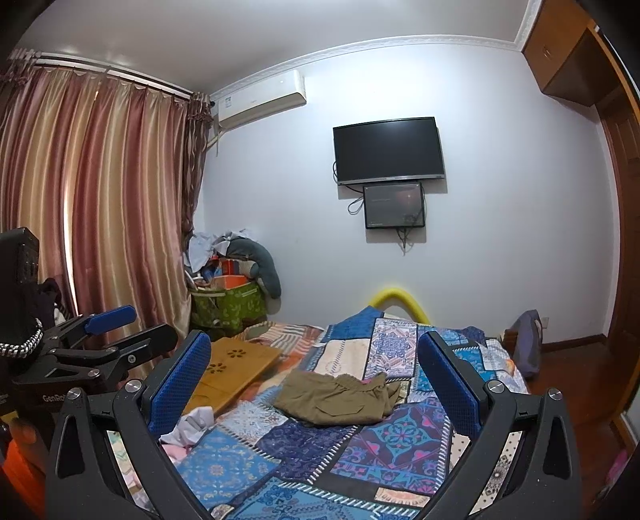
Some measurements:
the surface at (311, 265) range from camera - 6.1 feet
the surface at (241, 148) range from camera - 6.5 feet
the surface at (280, 75) range from camera - 5.2 feet
the surface at (390, 319) range from camera - 3.1 feet
the surface at (456, 162) range from camera - 4.4 feet
